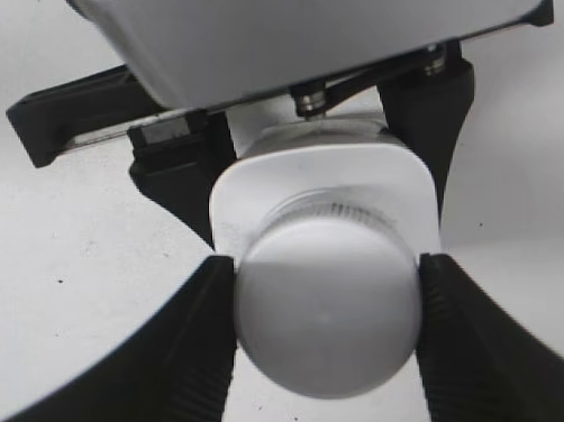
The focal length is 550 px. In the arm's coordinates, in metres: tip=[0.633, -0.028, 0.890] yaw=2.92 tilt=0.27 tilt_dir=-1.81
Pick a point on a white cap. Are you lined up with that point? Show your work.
White cap: pixel (326, 306)
Going straight down, the gripper lands at: (328, 297)
Gap right in the image ≈ -0.001 m
Gap up in the image ≈ 0.003 m
Image right, in the arm's axes = (cos(yaw), sin(yaw)) = (cos(2.92), sin(2.92)) = (-0.976, 0.220)
Image up, in the arm's axes = (-sin(yaw), cos(yaw)) = (-0.220, -0.976)
Move = gap right × image right + gap up × image up = -0.001 × (-0.976, 0.220) + 0.003 × (-0.220, -0.976) = (0.000, -0.003) m
Target = tip + move = (0.633, -0.028) + (0.000, -0.003) = (0.633, -0.031) m
Distance to move = √(0.000² + (-0.003)²) = 0.003 m
Lined up (within 0.02 m)? 0.003 < 0.02, so yes
